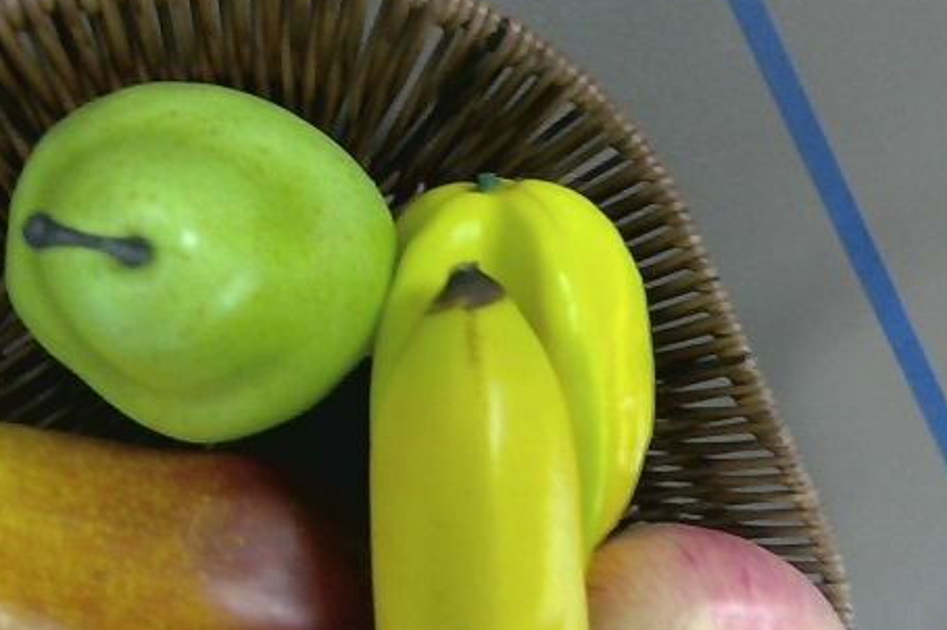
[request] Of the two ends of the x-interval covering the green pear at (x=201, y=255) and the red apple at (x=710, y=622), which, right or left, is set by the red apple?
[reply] Right
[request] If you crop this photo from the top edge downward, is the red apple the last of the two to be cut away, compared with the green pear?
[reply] Yes
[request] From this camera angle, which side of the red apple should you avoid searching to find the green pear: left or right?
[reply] Right
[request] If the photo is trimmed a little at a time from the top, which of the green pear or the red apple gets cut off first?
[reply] The green pear
